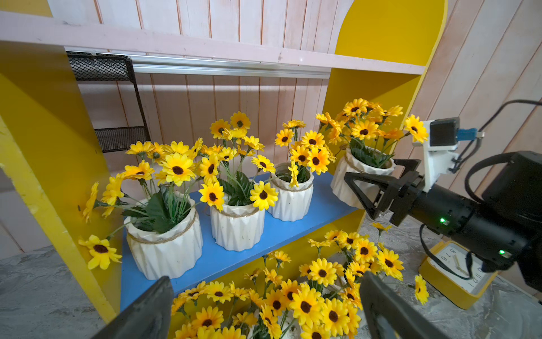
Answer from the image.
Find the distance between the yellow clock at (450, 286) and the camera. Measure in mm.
409 mm
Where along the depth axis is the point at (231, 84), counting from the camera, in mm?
521 mm
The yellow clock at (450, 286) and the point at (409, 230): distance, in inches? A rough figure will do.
8 in
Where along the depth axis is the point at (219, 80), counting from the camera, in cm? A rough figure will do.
50 cm
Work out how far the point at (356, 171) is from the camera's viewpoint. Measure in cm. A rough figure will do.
32 cm
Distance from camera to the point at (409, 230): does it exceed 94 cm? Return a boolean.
false
